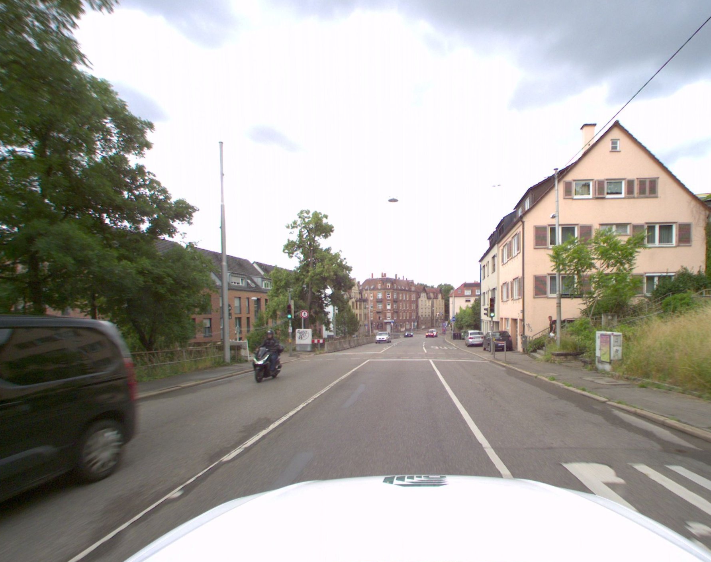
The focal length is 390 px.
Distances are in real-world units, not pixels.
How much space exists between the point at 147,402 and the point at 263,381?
25.7 feet

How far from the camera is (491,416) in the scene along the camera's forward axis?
646cm

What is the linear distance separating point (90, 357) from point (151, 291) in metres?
13.7

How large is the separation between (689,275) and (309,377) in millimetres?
21910

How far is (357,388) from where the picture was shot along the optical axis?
10.6m

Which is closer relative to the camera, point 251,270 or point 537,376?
point 537,376

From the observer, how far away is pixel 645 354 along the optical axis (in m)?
9.63

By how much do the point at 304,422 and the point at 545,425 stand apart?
13.3ft

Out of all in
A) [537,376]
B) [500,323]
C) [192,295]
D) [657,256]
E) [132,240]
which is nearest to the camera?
[537,376]

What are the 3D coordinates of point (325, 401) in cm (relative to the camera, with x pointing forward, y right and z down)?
(857, -65, 266)

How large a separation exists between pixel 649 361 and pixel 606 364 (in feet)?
7.52

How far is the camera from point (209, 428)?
6.62 meters

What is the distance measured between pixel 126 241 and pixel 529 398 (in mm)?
15554

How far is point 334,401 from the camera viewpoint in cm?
844

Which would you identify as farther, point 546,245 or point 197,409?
point 546,245

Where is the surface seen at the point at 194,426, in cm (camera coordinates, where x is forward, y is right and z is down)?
(686, -273, 250)

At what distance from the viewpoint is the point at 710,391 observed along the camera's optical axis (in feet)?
22.7

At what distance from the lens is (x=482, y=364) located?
1766 centimetres

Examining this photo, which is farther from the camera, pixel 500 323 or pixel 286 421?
pixel 500 323

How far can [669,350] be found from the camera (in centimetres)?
863

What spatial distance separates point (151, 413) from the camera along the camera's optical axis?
5306 millimetres

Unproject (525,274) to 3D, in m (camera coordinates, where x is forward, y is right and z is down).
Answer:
(22.54, 10.40, -0.38)

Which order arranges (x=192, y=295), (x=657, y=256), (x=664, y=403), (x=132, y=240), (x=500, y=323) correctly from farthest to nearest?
(x=500, y=323), (x=657, y=256), (x=132, y=240), (x=192, y=295), (x=664, y=403)
